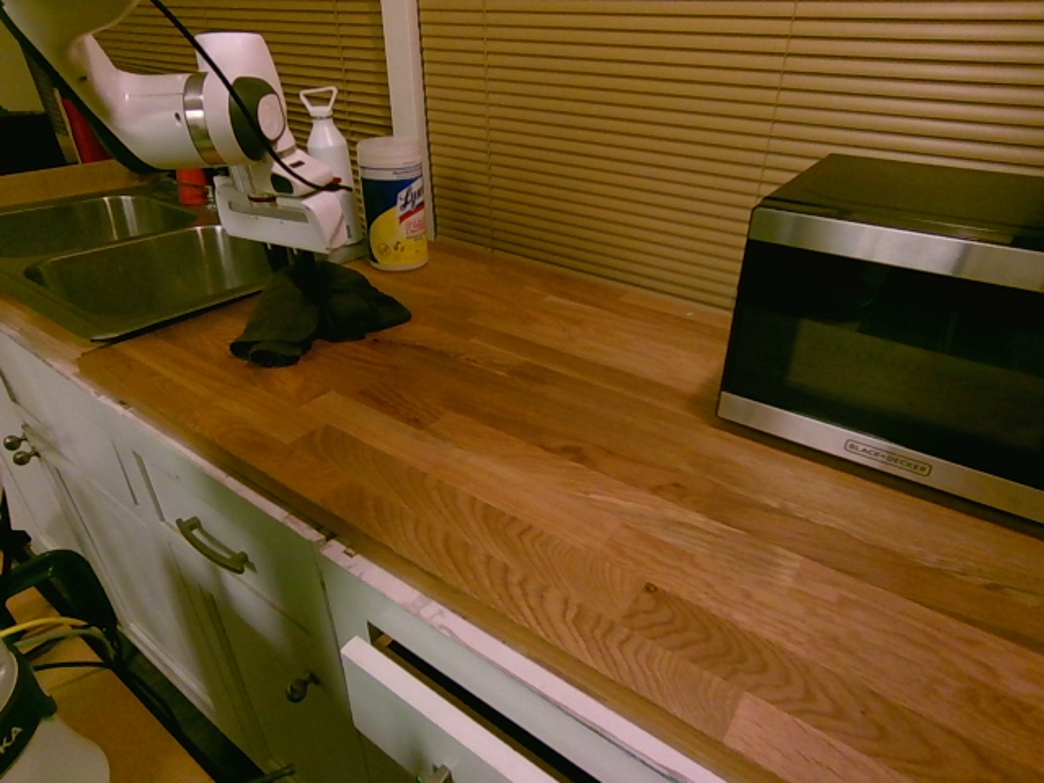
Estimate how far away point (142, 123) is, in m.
0.659
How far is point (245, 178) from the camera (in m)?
0.784
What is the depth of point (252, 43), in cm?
71.6
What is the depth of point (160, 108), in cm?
65.5
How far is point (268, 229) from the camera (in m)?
0.851
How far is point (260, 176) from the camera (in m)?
0.778
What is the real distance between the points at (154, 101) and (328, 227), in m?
0.219
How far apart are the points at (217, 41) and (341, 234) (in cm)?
24.0
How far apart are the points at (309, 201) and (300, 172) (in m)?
0.036
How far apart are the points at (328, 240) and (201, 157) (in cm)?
16.8
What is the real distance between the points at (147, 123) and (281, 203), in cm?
16.9
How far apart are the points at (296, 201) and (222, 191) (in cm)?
14.1
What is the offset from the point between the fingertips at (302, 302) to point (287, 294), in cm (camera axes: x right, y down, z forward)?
-1.7, -1.0, -1.2
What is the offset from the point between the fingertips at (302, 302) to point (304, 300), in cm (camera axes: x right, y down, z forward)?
0.9, 0.1, -2.1
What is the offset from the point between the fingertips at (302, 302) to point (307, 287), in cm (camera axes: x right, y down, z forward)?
1.6, -1.7, -2.8
